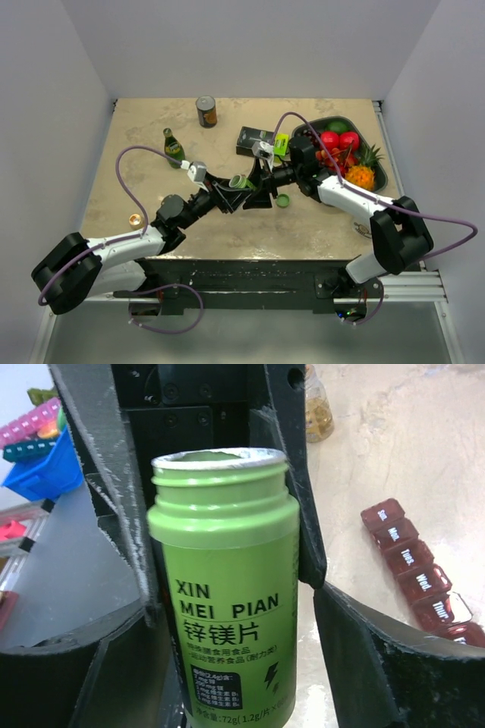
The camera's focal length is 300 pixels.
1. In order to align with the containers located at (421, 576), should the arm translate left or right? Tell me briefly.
Relative to my fingers, the containers located at (421, 576) is on my right.
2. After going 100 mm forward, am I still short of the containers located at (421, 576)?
no
